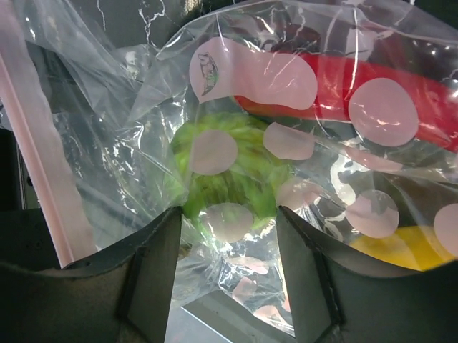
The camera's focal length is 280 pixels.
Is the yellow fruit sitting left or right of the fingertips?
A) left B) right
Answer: B
